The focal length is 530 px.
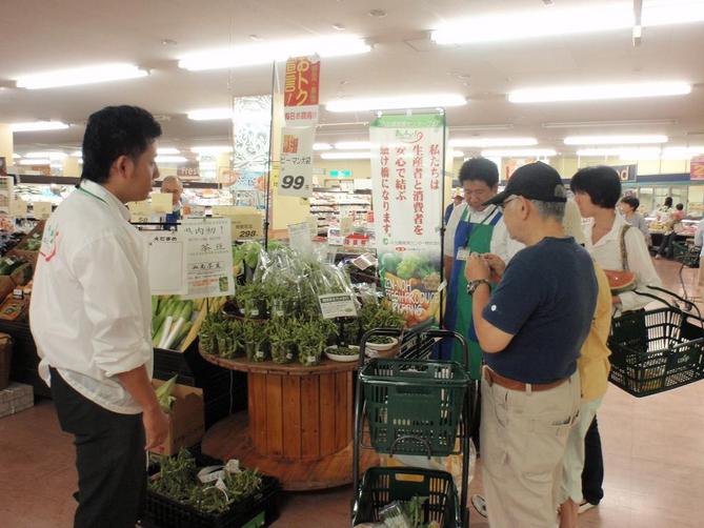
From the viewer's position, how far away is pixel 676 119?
39.8 ft

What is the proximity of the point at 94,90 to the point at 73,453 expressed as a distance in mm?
8378

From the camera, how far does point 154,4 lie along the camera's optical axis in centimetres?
551

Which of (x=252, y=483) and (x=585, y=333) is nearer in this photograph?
(x=585, y=333)

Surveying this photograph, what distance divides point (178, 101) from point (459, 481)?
998cm

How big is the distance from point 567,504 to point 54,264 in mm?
2376

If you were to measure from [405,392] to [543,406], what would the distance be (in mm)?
490

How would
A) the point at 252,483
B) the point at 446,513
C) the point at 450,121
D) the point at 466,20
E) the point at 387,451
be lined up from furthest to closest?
the point at 450,121 → the point at 466,20 → the point at 252,483 → the point at 446,513 → the point at 387,451

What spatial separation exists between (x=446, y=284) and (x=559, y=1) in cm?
349

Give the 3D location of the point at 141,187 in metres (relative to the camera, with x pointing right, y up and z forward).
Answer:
(-0.78, 0.28, 1.94)

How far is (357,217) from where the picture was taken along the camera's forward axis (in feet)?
45.2

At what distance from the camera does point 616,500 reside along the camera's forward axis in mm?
3020

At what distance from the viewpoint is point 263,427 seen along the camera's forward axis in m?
3.08

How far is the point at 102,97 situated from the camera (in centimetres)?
1044

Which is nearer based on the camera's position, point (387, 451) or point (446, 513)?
point (387, 451)

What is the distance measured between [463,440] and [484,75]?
24.2 ft

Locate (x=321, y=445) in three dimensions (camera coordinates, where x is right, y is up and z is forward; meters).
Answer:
(-0.18, -1.07, 3.09)

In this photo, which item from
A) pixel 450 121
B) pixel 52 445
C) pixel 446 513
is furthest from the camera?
pixel 450 121

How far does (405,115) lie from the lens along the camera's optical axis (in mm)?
3461

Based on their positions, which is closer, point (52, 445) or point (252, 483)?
point (252, 483)

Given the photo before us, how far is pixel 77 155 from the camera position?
21.3m

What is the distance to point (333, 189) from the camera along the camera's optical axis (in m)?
15.9

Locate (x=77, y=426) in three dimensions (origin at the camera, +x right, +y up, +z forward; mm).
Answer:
(-973, -576, 1864)
